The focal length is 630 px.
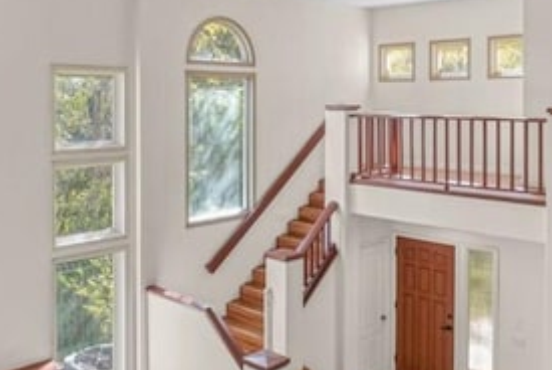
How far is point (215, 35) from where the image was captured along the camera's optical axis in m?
6.31

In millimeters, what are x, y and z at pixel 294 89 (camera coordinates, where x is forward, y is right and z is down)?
(7161, 192, -1113)

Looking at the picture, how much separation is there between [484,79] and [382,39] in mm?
1441

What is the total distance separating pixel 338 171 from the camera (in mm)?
6626

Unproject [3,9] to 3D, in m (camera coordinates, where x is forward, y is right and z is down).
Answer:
(4.56, -2.10, -1.35)

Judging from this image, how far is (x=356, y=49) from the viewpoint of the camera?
26.2 feet

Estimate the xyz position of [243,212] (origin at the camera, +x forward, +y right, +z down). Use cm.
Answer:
(670, -36, 26)

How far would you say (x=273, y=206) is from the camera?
274 inches

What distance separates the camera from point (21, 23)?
4673 mm

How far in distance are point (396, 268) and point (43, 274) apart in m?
4.16

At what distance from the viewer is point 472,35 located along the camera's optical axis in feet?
24.3

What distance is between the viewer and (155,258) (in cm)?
575

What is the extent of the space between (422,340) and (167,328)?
3219mm

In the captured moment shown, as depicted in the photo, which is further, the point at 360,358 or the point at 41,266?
the point at 360,358

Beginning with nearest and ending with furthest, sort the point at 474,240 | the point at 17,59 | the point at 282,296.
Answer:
the point at 17,59 < the point at 282,296 < the point at 474,240

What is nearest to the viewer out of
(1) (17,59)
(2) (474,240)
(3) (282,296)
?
(1) (17,59)

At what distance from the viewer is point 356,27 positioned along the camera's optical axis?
7952 millimetres

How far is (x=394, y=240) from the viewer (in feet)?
24.9

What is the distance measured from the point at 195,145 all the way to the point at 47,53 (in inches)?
73.2

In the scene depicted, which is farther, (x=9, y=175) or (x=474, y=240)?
(x=474, y=240)

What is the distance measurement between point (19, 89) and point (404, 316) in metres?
5.04

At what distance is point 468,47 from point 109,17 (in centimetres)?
434

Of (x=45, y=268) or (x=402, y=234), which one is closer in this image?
(x=45, y=268)
